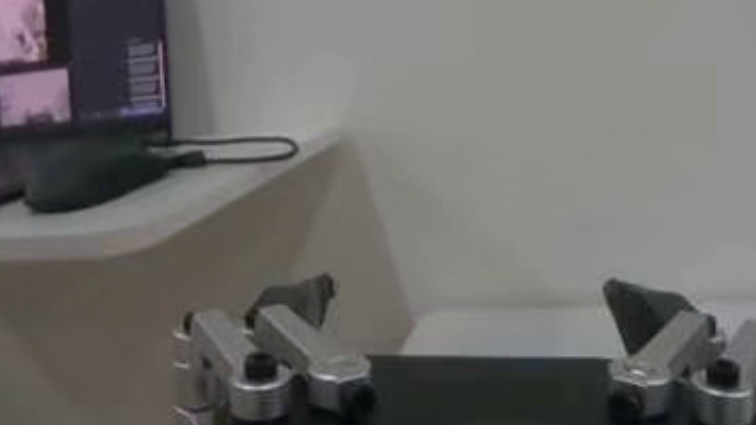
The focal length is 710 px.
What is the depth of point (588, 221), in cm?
68.9
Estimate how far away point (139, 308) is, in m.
0.801
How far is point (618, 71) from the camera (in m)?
0.666
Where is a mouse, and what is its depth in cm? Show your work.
Location: (97, 171)
Opposite edges: (24, 196), (150, 154)
Apparent size = √((150 − 24)² + (196 − 154)²) = 133 px
Actual size ≈ 8.8 cm
Depth = focal length × actual size / apparent size = 710 × 8.8 / 133 = 47.0 cm
